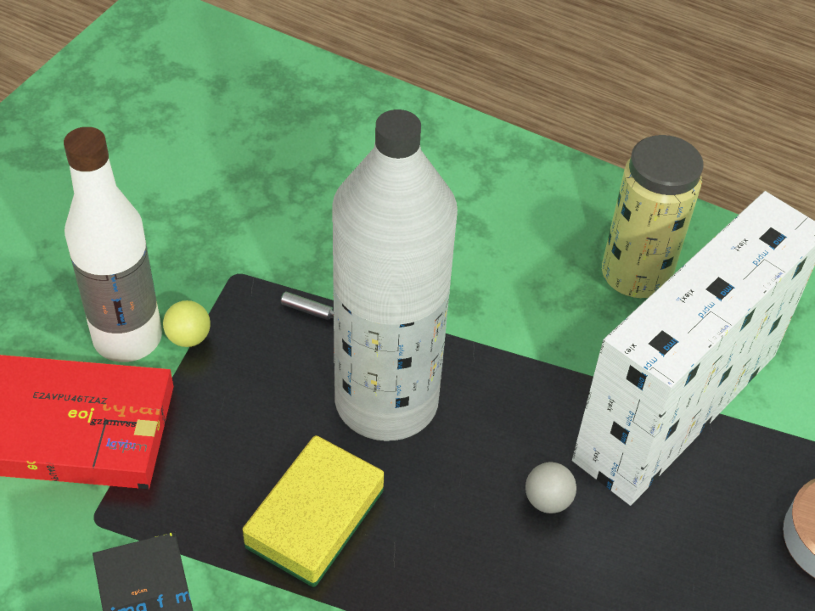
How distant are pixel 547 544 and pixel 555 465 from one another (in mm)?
62

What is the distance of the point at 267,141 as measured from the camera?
49.65 inches

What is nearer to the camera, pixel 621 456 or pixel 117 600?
pixel 117 600

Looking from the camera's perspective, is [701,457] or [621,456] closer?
[621,456]

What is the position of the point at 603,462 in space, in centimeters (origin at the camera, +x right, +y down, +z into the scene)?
(15.5, 12.4, 100.5)

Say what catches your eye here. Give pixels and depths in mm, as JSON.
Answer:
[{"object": "bottle", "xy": [391, 283], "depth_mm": 888}]

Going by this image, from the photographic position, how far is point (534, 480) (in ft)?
3.238

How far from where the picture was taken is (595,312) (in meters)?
1.138

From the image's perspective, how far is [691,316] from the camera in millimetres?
926

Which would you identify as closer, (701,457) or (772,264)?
(772,264)

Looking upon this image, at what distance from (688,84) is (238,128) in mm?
1644

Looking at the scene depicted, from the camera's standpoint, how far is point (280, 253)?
3.835ft

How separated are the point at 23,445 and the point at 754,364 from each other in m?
0.600

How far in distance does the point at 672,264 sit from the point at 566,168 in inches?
7.16

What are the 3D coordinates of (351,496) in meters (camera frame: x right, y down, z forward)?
(-0.043, 0.147, 0.977)

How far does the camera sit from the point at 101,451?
3.270 feet

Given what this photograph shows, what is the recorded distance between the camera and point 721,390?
1024 mm

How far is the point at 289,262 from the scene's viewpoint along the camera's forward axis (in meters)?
1.162
